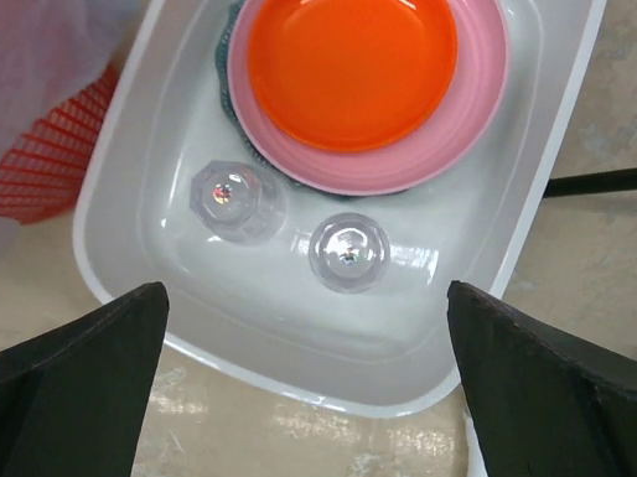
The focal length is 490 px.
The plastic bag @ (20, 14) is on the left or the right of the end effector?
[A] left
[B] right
[A] left
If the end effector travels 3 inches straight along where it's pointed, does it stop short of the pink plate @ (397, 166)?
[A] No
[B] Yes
[B] Yes
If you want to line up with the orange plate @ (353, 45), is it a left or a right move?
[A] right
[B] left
[A] right
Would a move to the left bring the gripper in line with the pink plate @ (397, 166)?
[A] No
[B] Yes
[A] No
